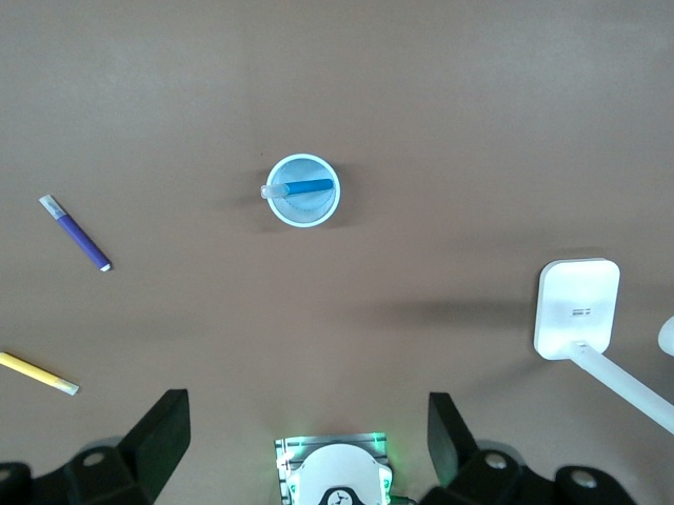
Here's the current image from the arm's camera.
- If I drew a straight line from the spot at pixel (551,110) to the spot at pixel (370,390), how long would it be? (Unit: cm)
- 51.5 centimetres
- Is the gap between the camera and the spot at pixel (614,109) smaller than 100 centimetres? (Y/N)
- Y
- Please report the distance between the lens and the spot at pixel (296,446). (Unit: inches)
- 28.3 inches
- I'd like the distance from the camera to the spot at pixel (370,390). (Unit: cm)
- 69.2 centimetres
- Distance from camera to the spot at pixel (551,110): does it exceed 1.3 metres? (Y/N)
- N
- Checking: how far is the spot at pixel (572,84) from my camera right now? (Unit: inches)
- 22.1 inches
